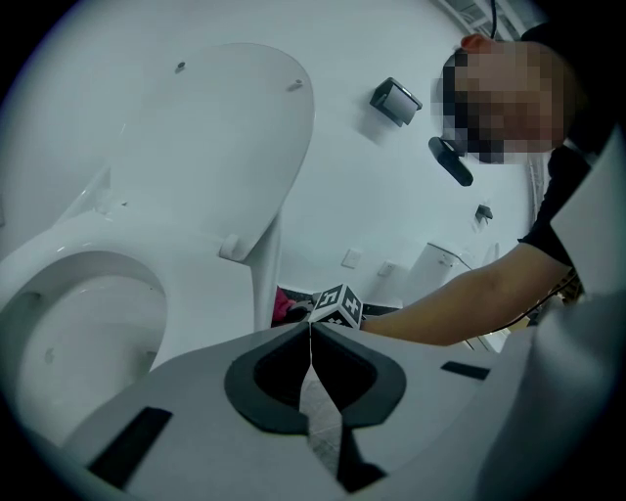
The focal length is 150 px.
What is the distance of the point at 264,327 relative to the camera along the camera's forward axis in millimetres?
148

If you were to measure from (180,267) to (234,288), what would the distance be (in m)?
0.073

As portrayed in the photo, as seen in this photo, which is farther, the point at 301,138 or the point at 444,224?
the point at 444,224

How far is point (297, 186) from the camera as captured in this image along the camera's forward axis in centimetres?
53.7

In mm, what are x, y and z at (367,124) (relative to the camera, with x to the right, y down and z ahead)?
(226, -502, 458)

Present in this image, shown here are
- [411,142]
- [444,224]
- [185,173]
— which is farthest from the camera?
[444,224]

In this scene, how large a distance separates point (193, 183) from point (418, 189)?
86.4cm

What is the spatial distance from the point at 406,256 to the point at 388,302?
14.58 inches

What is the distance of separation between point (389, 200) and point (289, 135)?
0.586 metres

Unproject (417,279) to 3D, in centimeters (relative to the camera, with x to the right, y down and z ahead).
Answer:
(48.0, 13.0, 57.2)

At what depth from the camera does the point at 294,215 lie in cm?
58.7

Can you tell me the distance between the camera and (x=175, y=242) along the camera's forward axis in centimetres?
16.1

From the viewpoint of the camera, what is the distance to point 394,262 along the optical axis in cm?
78.7

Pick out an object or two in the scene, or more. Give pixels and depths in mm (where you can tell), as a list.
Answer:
- raised lid (211, 147): 178 mm
- seat (84, 322)

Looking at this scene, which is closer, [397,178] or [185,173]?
[185,173]

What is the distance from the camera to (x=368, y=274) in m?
0.788

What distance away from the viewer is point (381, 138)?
1.601ft

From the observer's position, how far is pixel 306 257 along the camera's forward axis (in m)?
0.680
